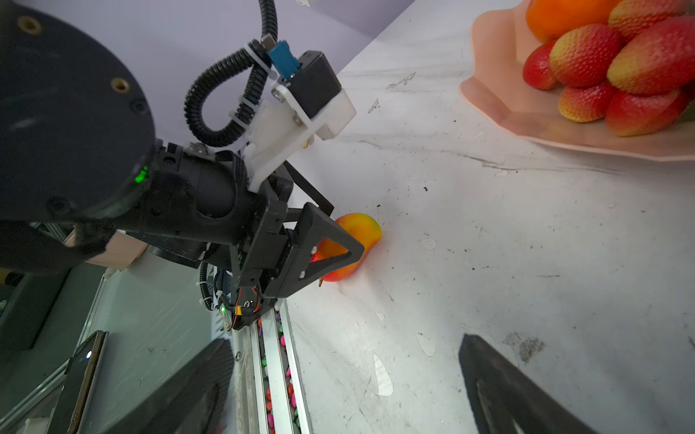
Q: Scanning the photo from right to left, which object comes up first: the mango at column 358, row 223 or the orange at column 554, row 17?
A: the orange
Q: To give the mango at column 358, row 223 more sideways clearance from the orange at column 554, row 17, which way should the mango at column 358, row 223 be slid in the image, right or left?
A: left
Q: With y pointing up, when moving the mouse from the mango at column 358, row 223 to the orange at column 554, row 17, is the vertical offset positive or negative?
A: positive
